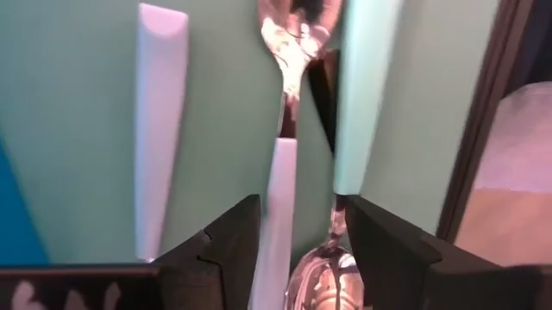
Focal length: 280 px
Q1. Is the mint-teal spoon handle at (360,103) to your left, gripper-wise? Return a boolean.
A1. false

